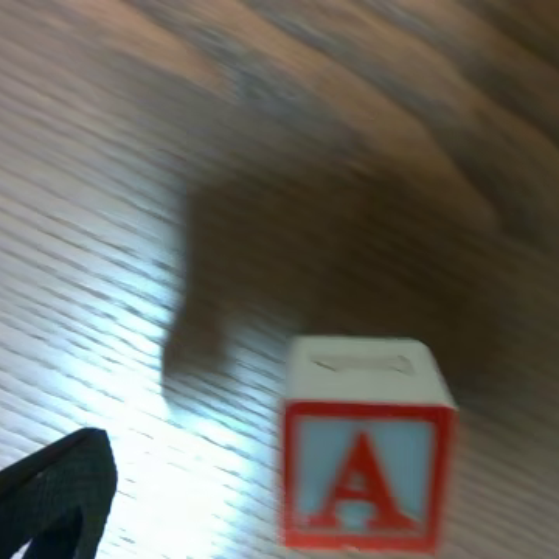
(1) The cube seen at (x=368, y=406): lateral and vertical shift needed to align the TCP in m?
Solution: Right by 0.006 meters, then up by 0.016 meters.
